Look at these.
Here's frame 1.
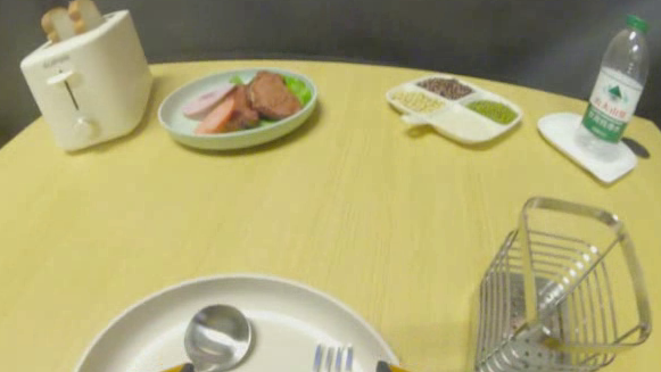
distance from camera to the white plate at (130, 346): 8 inches.
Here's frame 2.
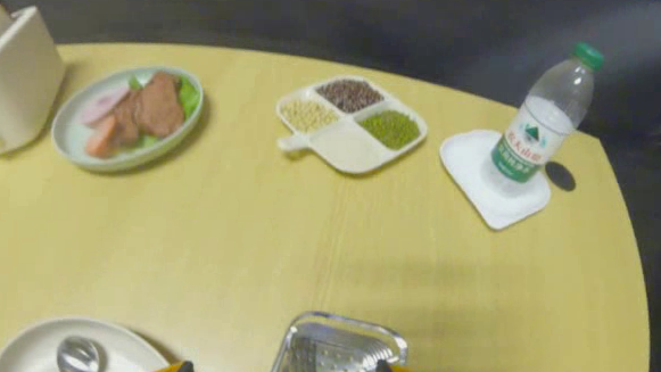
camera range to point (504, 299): 14 inches.
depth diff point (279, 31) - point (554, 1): 7 inches.
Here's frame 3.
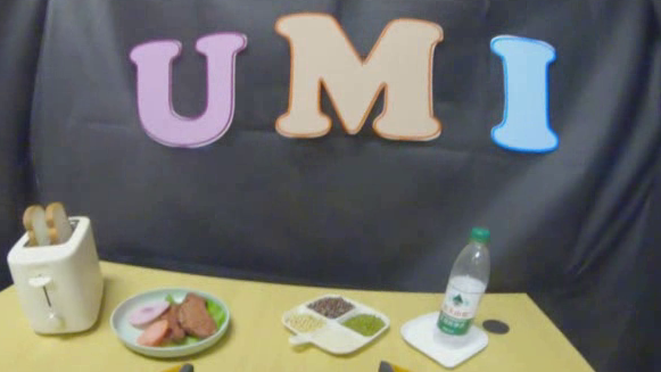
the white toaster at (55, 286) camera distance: 19 inches.
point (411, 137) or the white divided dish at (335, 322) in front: The white divided dish at (335, 322).
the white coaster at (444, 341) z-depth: 22 inches.
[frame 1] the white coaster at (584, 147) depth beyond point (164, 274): 6 inches.
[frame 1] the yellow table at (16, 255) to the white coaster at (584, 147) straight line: 28 inches.
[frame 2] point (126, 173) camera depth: 16 inches.
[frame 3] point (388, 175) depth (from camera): 30 inches.
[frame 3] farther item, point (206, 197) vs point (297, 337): Point (206, 197).
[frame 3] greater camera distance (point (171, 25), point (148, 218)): Point (148, 218).
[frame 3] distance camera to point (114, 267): 32 inches.
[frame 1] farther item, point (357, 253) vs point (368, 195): Point (368, 195).
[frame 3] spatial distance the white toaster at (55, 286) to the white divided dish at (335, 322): 20 inches.
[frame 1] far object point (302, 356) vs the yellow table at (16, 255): The yellow table at (16, 255).
